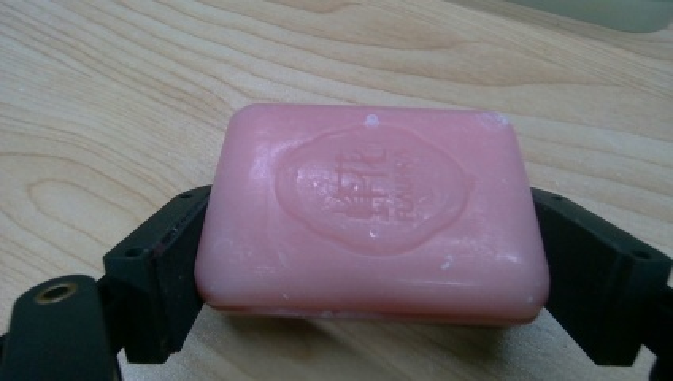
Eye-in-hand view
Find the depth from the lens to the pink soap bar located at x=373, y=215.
0.073 metres.
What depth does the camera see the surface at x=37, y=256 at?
0.102 metres.
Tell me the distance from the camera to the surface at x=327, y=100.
0.127 metres.
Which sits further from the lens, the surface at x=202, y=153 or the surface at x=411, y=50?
The surface at x=411, y=50.
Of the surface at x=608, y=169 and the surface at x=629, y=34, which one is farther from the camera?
The surface at x=629, y=34.
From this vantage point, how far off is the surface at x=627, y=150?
0.118 metres.
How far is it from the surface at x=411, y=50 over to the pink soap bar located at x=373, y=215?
0.093 metres.
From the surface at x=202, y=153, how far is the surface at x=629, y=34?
0.178 metres.
